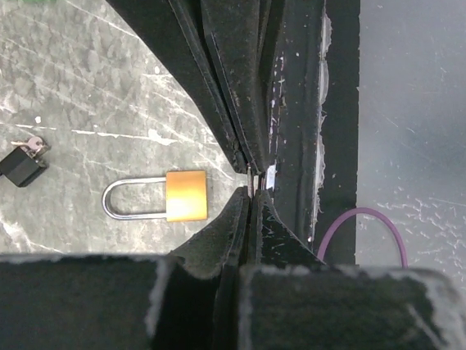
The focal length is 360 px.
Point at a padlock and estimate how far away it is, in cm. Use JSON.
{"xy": [187, 192], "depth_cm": 39.8}
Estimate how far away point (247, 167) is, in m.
0.136
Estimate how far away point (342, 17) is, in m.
0.483
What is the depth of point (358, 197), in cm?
45.2
